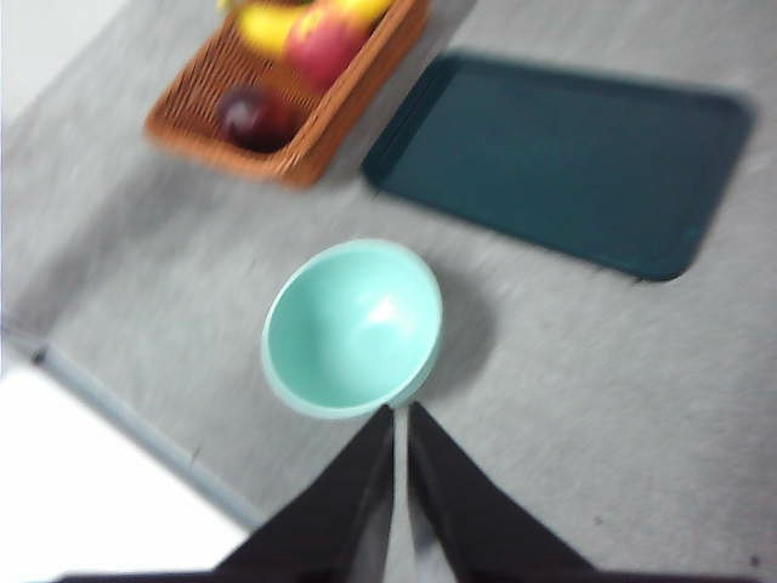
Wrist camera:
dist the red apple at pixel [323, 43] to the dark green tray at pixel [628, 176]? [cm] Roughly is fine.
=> About 27 centimetres.
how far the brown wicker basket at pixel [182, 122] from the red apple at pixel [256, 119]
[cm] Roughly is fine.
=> About 10 centimetres.
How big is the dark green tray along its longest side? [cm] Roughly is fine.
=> About 27 centimetres.
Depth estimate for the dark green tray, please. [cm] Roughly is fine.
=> About 39 centimetres.
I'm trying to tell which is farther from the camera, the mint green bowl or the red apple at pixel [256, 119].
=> The red apple.
